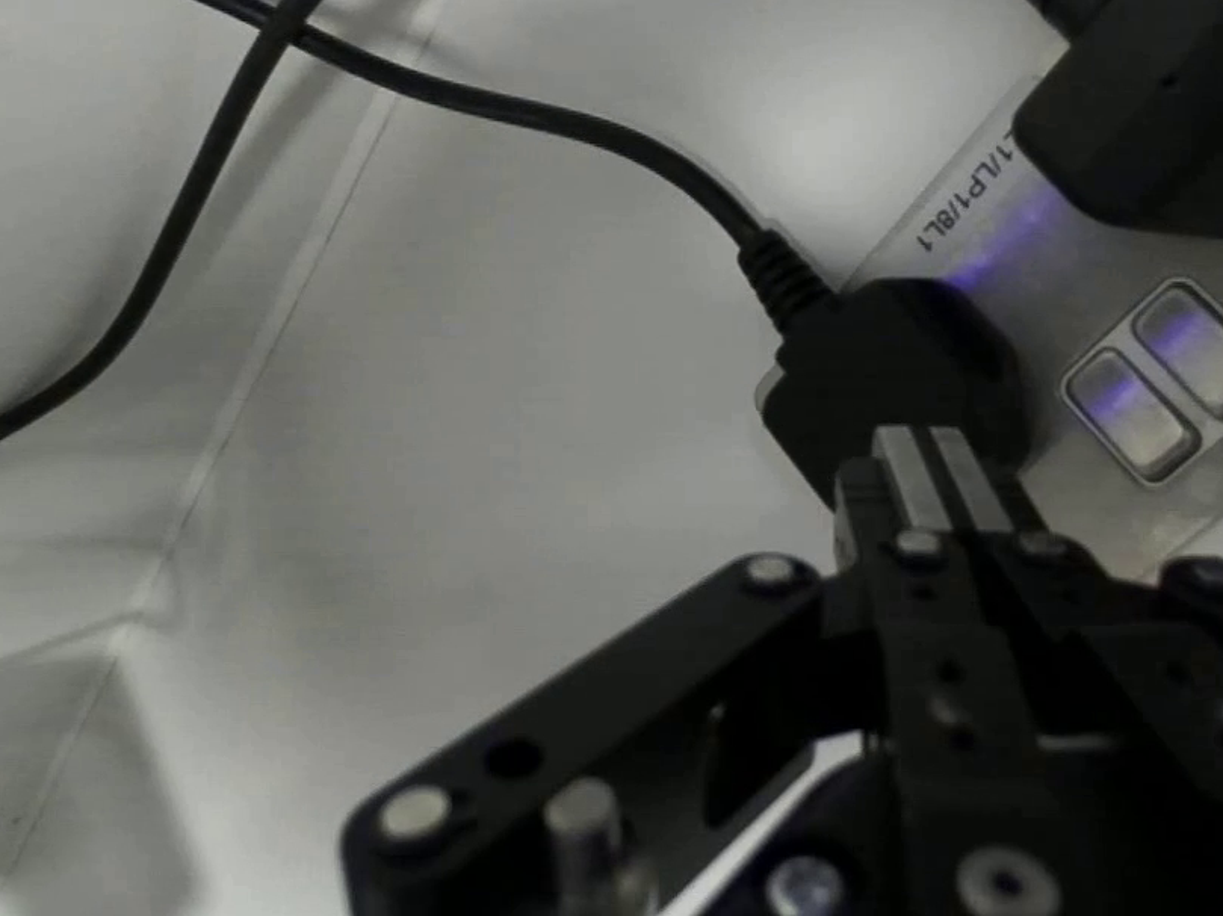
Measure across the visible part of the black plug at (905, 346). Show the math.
Real size ≈ 4.7 cm
Opposite edges: (770, 373), (994, 329)
Size in the image = √((994 - 770)² + (373 - 329)²) = 228 px
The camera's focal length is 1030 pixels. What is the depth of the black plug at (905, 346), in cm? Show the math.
Depth = focal length · real size / size in the image = 1030 · 4.7 / 228 = 21.2 cm
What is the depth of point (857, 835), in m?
0.079
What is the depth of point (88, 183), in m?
0.289
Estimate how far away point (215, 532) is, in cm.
42.4
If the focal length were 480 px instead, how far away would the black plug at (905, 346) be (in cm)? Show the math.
Depth = focal length · real size / size in the image = 480 · 4.7 / 228 = 9.9 cm
